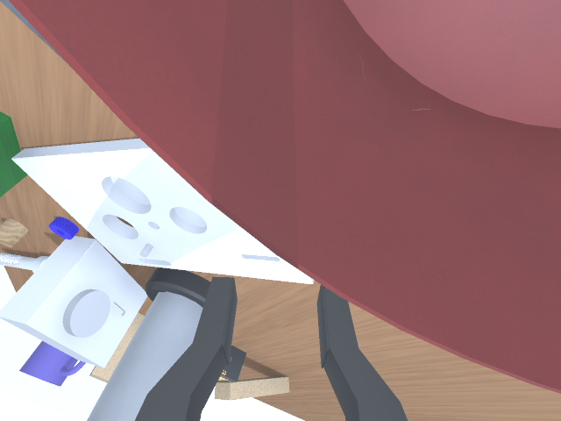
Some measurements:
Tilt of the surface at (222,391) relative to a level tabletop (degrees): 66
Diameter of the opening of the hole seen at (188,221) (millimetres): 29
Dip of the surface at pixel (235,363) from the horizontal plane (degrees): 90
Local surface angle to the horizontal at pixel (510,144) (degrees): 81
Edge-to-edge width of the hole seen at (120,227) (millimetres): 32
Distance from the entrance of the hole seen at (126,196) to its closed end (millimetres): 10
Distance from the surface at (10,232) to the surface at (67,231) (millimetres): 94
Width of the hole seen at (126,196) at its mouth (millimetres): 37
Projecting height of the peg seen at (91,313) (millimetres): 9
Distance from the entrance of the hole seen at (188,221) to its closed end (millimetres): 7
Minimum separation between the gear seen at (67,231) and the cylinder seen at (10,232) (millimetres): 69
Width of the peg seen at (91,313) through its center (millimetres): 46
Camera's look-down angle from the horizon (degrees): 39
